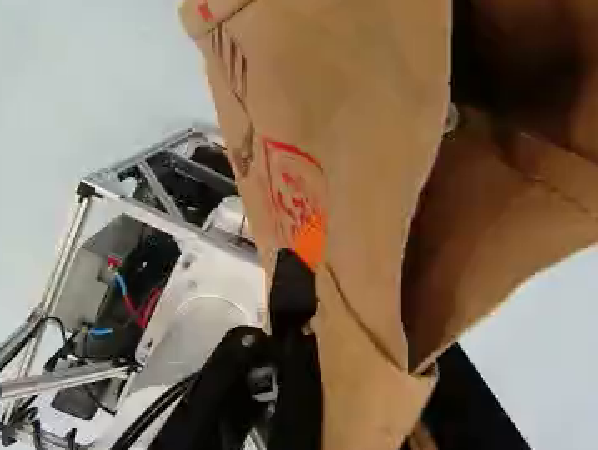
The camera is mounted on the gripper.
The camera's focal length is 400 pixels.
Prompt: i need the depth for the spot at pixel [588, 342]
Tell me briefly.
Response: Around 133.1 centimeters.

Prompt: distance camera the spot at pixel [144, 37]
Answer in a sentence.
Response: I'd say 105.1 centimeters.

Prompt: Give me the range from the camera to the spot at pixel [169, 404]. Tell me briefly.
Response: Depth: 47.3 centimeters.

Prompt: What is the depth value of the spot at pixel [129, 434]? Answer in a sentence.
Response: The spot at pixel [129, 434] sits about 43.3 centimeters away.

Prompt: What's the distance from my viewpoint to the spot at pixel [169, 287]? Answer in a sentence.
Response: I'd estimate 66.1 centimeters.

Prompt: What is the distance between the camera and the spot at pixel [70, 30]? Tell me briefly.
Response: About 106.2 centimeters from the camera.

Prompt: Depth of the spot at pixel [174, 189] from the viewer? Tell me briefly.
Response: Close to 79.1 centimeters.

